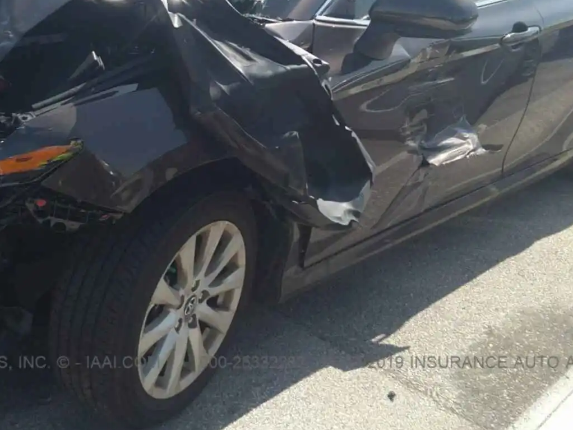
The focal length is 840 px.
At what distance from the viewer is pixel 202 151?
234 centimetres

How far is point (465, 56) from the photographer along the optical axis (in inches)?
132

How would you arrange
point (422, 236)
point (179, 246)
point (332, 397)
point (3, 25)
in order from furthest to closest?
point (422, 236) > point (332, 397) > point (179, 246) > point (3, 25)

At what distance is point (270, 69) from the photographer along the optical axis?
238 cm

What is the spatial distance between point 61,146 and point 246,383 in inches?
53.0

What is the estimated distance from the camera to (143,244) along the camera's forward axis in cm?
236

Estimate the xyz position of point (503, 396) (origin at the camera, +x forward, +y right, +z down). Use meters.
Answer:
(3.25, 0.79, 0.66)

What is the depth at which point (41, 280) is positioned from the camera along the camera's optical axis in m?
2.34

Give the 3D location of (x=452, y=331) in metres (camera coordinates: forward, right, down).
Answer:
(3.59, 0.67, 0.47)

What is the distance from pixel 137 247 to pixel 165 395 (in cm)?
60

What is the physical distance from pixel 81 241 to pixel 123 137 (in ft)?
1.19

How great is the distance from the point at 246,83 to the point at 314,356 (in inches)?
51.7

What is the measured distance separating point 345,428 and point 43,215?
1.37 meters

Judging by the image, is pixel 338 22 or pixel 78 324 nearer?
pixel 78 324

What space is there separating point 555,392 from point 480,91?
1.19 metres

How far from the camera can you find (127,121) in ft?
7.06

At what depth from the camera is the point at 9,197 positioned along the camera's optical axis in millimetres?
1984

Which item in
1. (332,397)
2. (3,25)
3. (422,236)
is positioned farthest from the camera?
(422,236)

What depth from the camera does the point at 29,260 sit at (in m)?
2.29

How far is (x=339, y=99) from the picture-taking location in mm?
2778

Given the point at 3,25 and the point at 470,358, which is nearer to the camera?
the point at 3,25

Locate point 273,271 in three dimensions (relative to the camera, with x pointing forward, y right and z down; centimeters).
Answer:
(292, -5, 19)

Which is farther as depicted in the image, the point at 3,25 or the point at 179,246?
the point at 179,246
